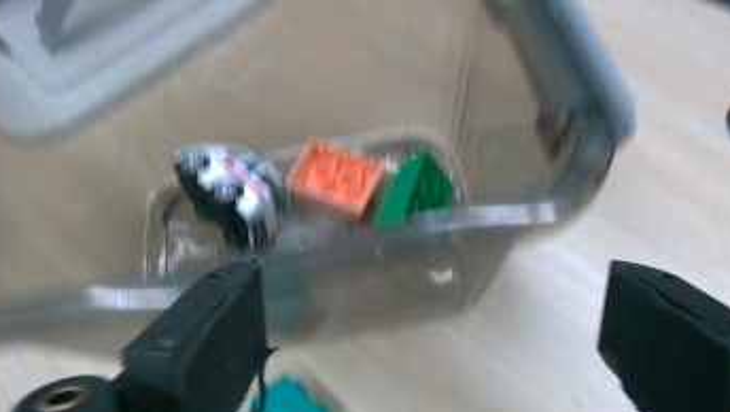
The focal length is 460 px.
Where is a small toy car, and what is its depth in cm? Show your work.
Pixel: (232, 181)
Edges: (192, 145), (277, 231)
Size in pixels = √((277 - 192)² + (231 - 145)²) = 121 px
Actual size ≈ 6.5 cm
Distance from the camera = focal length × actual size / size in pixels = 460 × 6.5 / 121 = 24.7 cm
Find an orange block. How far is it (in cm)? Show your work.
Pixel: (334, 175)
Edges: (323, 207), (344, 149)
Size in pixels = √((344 - 323)² + (207 - 149)²) = 62 px
Actual size ≈ 3.5 cm
Distance from the camera = focal length × actual size / size in pixels = 460 × 3.5 / 62 = 26.0 cm
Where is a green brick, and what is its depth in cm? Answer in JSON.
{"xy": [421, 190], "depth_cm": 24.9}
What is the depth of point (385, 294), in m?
0.196
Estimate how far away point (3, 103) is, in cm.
33.4
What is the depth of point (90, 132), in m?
0.323
